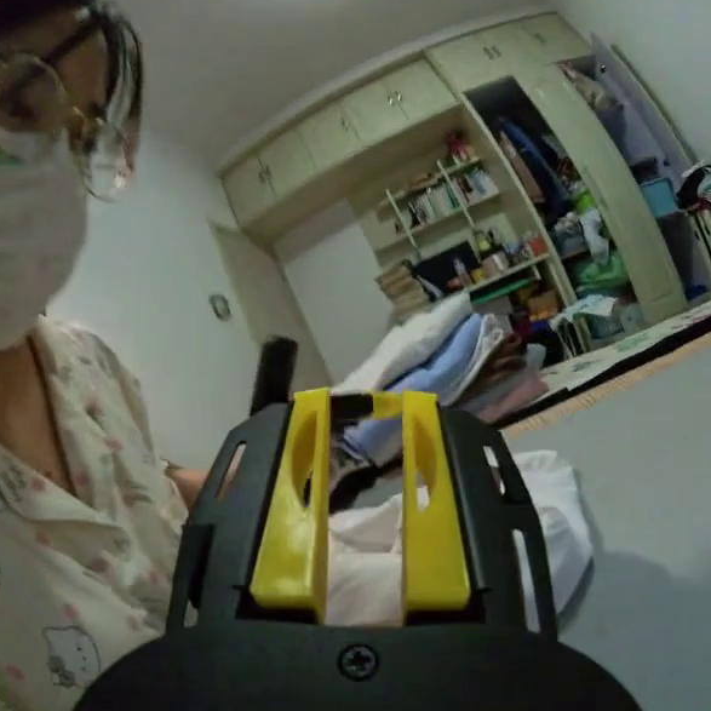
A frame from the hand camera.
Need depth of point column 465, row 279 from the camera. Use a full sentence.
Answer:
The z-distance from the camera to point column 465, row 279 is 13.6 feet.
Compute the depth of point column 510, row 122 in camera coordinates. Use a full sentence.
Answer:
The distance from the camera to point column 510, row 122 is 10.8 feet.
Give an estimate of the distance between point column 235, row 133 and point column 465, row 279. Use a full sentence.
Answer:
The direct distance between point column 235, row 133 and point column 465, row 279 works out to 11.9 feet.
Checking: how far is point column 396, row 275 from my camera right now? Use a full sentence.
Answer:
From the viewpoint of this photo, point column 396, row 275 is 14.2 feet away.
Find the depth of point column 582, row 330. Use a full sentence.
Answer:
Seen from the camera, point column 582, row 330 lies at a depth of 11.4 feet.
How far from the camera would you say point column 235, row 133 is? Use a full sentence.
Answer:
Measured from the camera, point column 235, row 133 is 13.1 feet away.
